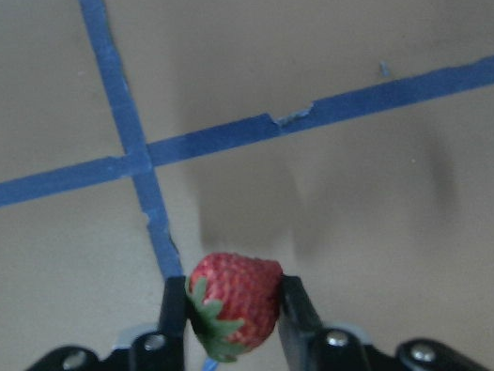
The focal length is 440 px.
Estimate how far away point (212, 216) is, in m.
0.174
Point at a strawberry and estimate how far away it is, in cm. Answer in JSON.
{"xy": [232, 288], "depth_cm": 13.0}
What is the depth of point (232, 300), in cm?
12.8
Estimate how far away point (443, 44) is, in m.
0.152
